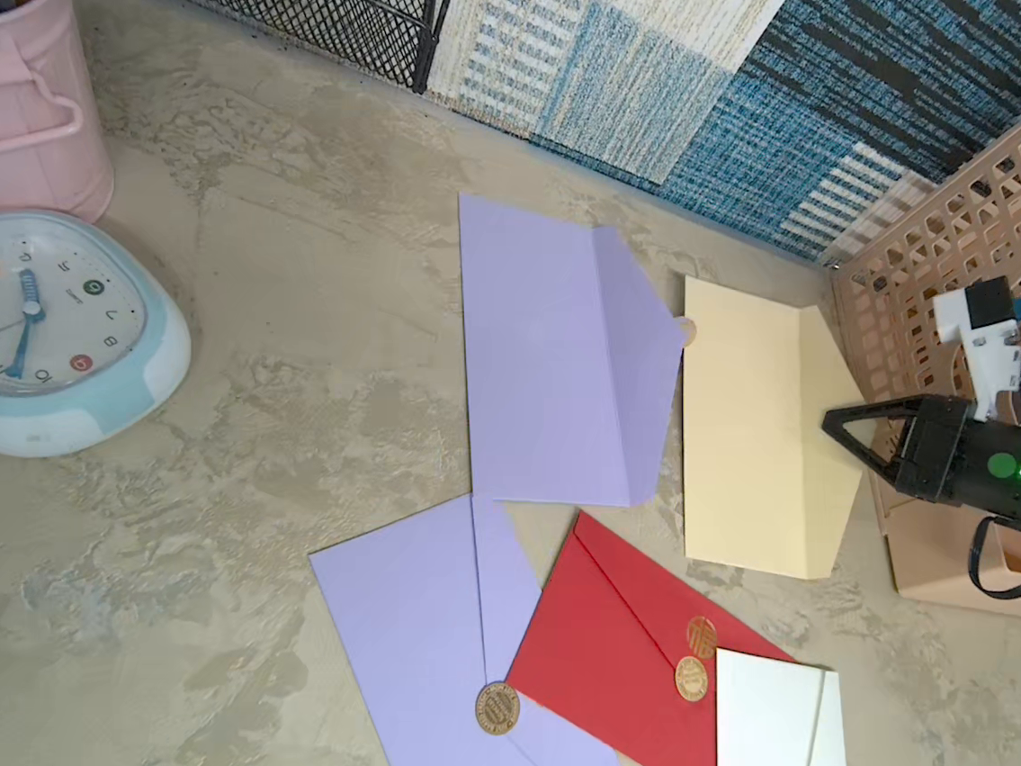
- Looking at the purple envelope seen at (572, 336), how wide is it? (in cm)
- 15.0 cm
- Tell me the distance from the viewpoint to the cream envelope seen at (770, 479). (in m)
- 0.478 m
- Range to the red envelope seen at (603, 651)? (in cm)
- 35.8 cm
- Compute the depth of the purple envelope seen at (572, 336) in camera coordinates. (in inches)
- 17.0 in
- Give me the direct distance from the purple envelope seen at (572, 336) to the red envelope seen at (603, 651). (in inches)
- 8.1 in
